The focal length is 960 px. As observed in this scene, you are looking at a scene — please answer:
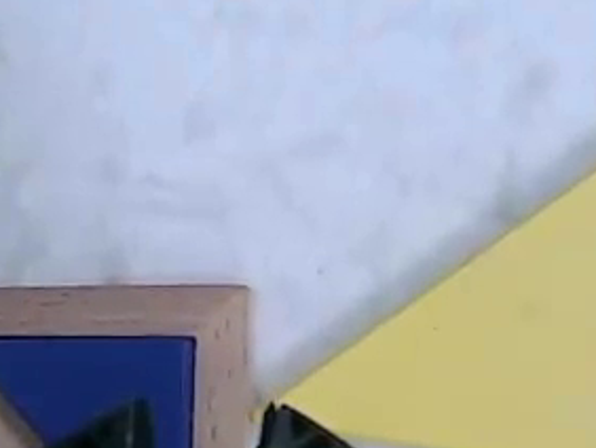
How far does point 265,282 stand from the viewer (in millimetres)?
190

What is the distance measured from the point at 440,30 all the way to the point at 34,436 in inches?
4.49

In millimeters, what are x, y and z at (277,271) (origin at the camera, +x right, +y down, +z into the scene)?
(-4, 9, 190)

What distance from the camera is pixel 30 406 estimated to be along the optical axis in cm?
18.2

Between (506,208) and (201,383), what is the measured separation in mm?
66

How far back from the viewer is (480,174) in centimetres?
18.9

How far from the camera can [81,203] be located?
20.0 cm

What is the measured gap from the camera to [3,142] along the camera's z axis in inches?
8.10

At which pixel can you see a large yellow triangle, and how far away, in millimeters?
[539, 337], 174 millimeters

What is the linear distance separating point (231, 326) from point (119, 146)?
4.8cm

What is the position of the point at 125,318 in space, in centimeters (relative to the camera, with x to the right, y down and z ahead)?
(-3.4, 1.8, 18.6)

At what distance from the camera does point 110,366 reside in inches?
7.15

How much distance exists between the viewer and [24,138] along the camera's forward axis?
205mm

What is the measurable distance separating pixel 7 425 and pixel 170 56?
0.278 feet

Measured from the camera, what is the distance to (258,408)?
0.603ft
